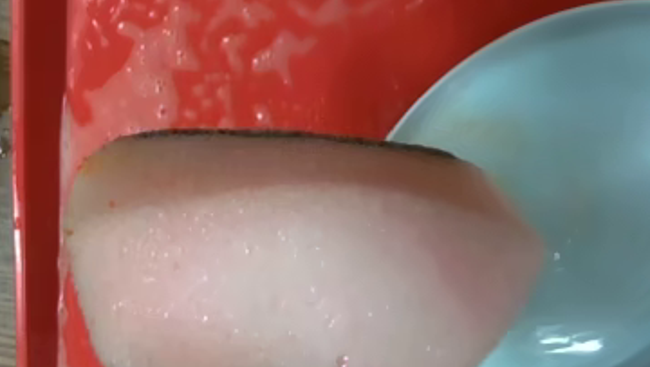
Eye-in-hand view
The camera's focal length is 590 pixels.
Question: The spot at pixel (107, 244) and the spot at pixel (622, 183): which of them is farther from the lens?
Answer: The spot at pixel (622, 183)

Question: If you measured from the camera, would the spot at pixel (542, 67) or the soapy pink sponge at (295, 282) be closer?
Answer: The soapy pink sponge at (295, 282)

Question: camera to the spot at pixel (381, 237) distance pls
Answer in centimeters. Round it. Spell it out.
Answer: Eight centimetres

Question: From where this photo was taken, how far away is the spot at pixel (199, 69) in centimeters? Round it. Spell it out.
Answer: Twenty centimetres

